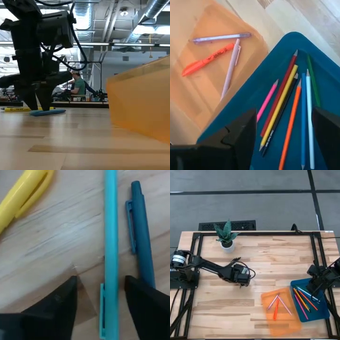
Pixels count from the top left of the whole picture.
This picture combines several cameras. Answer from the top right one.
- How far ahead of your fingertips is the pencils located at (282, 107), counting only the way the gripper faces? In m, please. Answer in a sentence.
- Looking down the gripper's axis, the fingertips are behind the pencils located at (282, 107) by 0.15 m.
